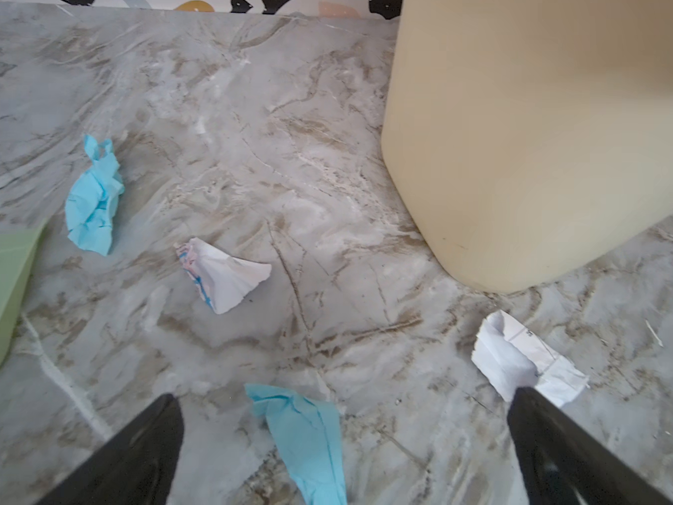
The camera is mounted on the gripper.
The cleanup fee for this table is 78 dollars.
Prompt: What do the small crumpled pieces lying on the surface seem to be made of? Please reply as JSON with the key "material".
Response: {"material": "paper"}

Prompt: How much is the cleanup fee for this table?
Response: The cleanup fee is 78 dollars.

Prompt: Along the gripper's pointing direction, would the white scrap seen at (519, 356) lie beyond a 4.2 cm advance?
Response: yes

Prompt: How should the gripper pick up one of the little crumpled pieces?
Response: Close the fingers gently around a raised fold so the piece lifts without tearing or slipping away.

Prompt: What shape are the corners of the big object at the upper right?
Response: The corner of the big object that is in view is smoothly rounded.

